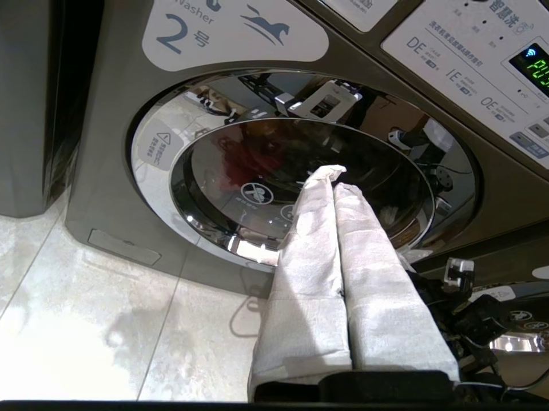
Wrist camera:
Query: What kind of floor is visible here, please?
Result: A pale, shiny tiled floor.
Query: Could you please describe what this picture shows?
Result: A gripper with two long fingers wrapped in white material reaches toward the round, dark glass door of a grey front-loading washing machine, above a pale tiled floor.
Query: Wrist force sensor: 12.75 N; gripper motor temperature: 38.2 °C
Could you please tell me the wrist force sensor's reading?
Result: The wrist force sensor reads 12.75 N.
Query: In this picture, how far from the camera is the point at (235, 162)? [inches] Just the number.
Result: 21.5
